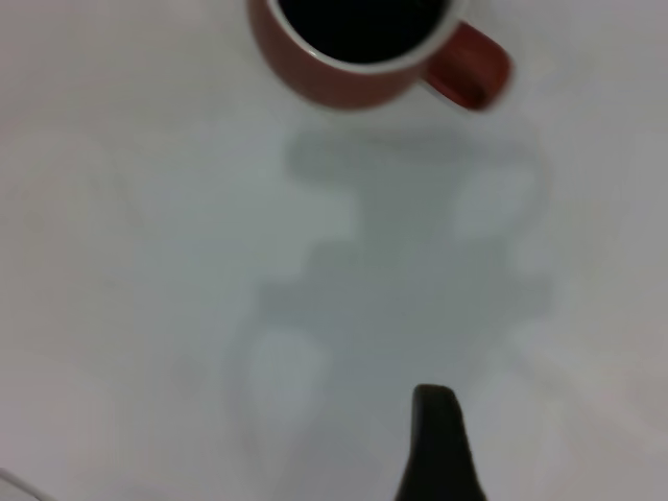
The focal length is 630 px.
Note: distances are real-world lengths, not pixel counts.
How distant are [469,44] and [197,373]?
21.6 cm

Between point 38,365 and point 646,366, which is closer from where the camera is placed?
point 38,365

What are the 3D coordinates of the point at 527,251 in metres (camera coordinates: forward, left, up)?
(0.358, -0.112, 0.003)

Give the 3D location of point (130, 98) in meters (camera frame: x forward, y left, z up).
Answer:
(0.329, 0.101, 0.081)

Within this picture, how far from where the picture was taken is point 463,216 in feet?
1.155

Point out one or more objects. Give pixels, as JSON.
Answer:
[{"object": "cup", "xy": [343, 72]}]

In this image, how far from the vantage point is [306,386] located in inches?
13.95

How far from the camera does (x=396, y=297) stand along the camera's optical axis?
35.4 centimetres

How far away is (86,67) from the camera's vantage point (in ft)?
1.066

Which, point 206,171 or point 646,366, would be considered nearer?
point 206,171

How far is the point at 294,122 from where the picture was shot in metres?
0.338

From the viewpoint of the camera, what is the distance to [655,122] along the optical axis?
1.173ft

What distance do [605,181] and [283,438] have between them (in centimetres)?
23.1

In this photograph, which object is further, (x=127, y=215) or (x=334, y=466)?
(x=334, y=466)

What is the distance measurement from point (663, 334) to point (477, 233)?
4.98 inches

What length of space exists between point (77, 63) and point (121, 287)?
11.7 cm

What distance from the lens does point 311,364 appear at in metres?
0.353

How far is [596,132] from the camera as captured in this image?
35.4 centimetres
